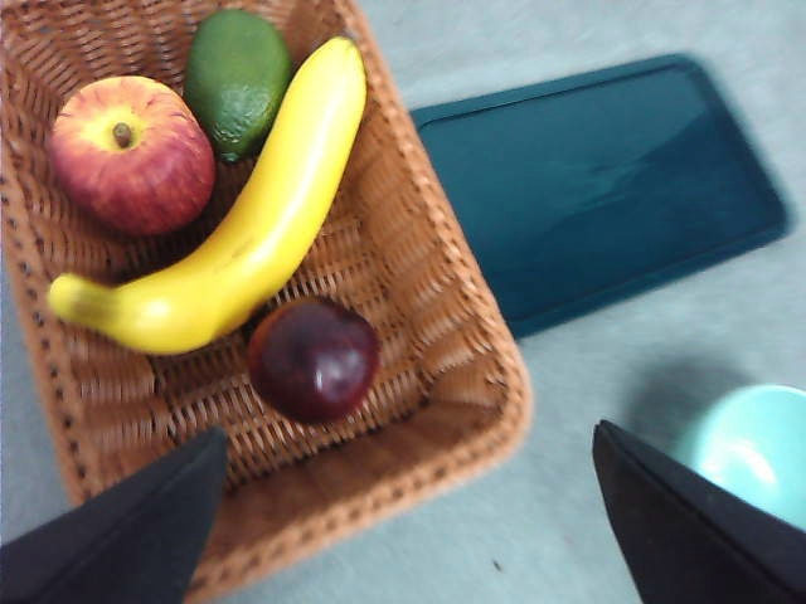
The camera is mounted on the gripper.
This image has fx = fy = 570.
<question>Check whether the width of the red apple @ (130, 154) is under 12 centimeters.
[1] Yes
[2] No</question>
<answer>1</answer>
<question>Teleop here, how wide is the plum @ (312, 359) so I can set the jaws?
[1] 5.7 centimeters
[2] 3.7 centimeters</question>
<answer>1</answer>
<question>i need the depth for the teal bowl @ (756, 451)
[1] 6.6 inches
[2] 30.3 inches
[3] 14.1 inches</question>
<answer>3</answer>
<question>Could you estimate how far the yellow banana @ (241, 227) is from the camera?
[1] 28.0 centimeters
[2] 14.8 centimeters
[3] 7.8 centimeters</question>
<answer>1</answer>
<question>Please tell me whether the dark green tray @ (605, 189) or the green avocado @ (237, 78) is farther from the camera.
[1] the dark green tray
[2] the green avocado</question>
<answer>1</answer>
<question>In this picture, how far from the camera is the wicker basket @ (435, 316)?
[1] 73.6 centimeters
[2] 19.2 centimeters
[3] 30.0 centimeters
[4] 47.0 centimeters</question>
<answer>3</answer>
